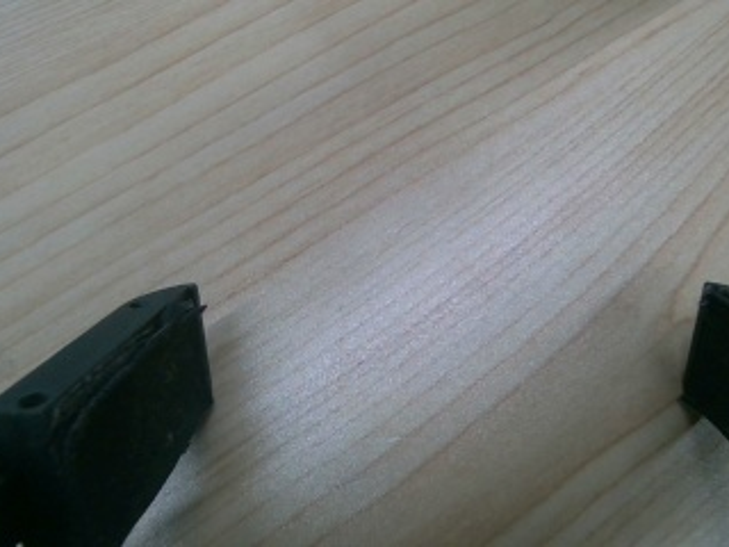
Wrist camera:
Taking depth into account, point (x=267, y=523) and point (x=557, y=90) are 11.4cm apart.
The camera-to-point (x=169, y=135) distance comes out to 12.0cm.
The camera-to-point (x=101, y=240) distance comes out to 11.1cm.
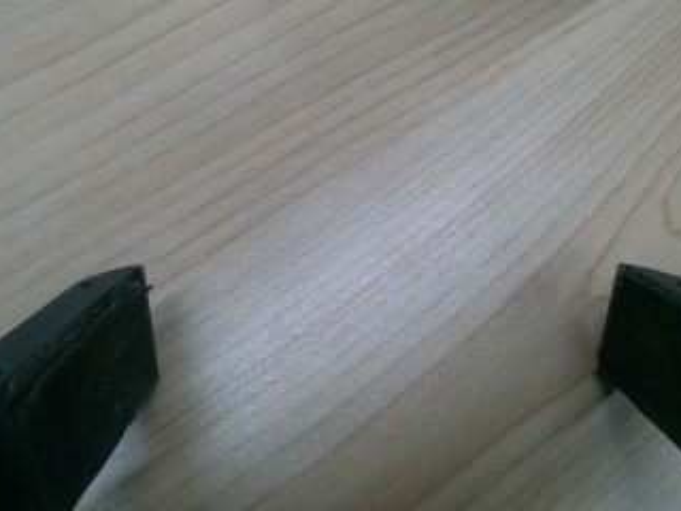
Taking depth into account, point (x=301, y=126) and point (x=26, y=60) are 7.8cm apart.
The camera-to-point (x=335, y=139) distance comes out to 11.5cm.
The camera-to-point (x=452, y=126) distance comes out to 11.7cm.
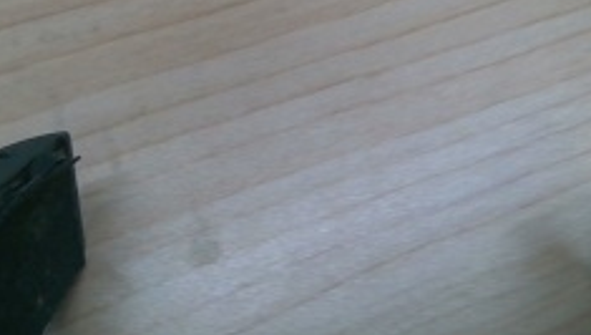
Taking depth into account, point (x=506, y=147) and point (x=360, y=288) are 4.2cm apart.
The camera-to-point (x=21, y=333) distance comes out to 7.1cm.
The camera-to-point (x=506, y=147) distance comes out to 11.1cm.
